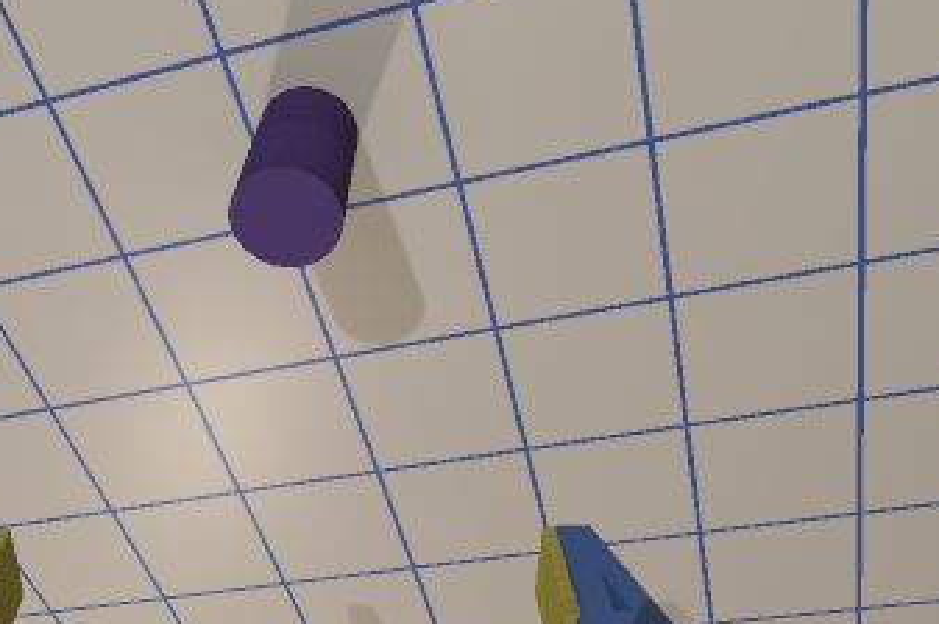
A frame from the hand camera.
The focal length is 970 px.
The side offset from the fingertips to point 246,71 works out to 0.01 meters to the left.
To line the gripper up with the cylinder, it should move 0.00 meters to the right and 0.03 meters up.
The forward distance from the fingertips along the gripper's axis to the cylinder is 0.06 meters.
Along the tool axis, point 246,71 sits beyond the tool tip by 0.10 meters.
